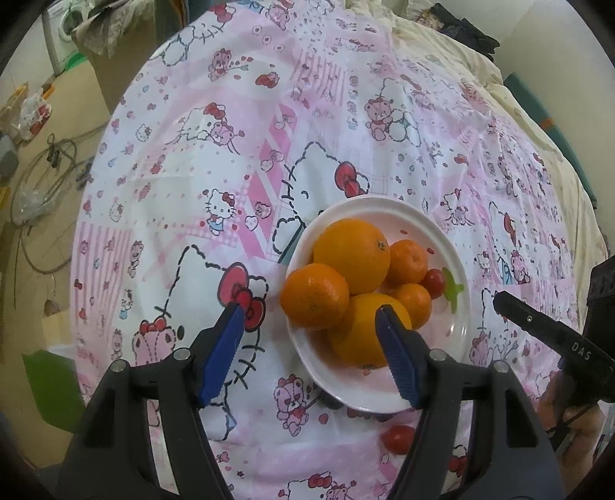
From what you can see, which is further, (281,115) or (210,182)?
(281,115)

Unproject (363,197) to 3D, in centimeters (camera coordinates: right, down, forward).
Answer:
(5.0, -4.6, 21.3)

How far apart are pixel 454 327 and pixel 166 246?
27.5cm

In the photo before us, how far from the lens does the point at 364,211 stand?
215mm

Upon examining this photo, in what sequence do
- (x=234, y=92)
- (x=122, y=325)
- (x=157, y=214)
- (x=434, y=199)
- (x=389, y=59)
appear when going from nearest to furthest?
(x=122, y=325) < (x=157, y=214) < (x=234, y=92) < (x=434, y=199) < (x=389, y=59)

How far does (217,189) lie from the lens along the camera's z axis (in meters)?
0.170

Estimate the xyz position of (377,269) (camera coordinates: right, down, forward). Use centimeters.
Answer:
(4.9, 1.6, 16.4)

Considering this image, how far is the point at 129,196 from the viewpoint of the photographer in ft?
0.547

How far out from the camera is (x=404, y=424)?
0.559 feet

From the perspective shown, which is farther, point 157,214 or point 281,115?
point 281,115

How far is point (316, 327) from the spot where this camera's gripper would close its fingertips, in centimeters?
2.1

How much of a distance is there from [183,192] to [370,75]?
1.092ft

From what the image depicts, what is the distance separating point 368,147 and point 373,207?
9.1 centimetres

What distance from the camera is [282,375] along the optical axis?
15.7cm

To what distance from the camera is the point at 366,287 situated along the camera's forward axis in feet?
0.537

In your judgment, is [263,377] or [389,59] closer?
[263,377]

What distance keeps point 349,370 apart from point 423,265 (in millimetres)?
115

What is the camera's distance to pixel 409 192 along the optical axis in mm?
249

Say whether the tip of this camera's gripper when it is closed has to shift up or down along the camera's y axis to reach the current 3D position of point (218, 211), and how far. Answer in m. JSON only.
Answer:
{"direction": "up", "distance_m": 0.061}

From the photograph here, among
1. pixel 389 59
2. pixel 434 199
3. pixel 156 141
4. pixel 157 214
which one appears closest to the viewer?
pixel 157 214

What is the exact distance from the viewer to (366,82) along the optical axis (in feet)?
0.966

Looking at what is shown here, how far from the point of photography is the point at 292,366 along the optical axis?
0.163 m

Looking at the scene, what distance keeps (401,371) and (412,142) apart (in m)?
0.274

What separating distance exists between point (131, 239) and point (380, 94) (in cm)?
35.6

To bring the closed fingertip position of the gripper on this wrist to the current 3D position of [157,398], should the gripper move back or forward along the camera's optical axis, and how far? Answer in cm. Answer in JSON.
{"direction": "back", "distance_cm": 7.4}

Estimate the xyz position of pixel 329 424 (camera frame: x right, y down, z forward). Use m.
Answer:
(0.017, 0.147, 0.156)

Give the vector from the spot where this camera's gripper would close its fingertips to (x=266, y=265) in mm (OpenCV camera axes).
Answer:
(-32, -21, 46)
